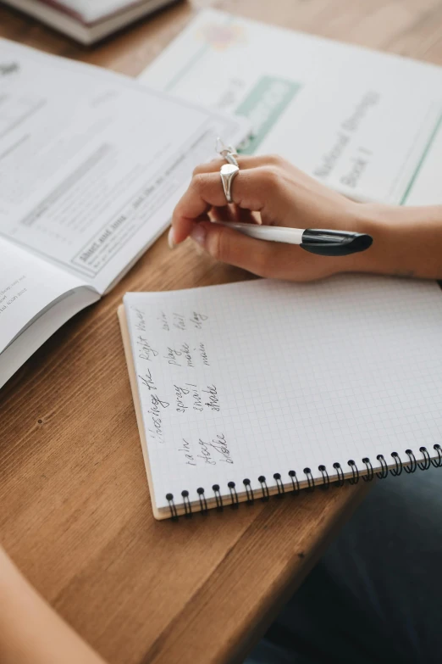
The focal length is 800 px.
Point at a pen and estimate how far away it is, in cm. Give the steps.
Location: (308, 238)
Edges: (215, 221), (371, 245)
Apparent span = √((371 − 215)² + (245 − 221)²) = 158 px
True span ≈ 8.8 cm
Distance from the camera = focal length × true span / apparent span = 800 × 8.8 / 158 = 44.6 cm
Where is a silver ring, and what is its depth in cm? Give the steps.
Location: (228, 179)
Edges: (228, 202), (229, 164)
Apparent span = √((229 − 228)² + (202 − 164)²) = 38 px
True span ≈ 2.3 cm
Distance from the camera = focal length × true span / apparent span = 800 × 2.3 / 38 = 48.4 cm
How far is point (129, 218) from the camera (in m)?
0.53
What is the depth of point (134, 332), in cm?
47.1
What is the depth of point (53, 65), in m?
0.64
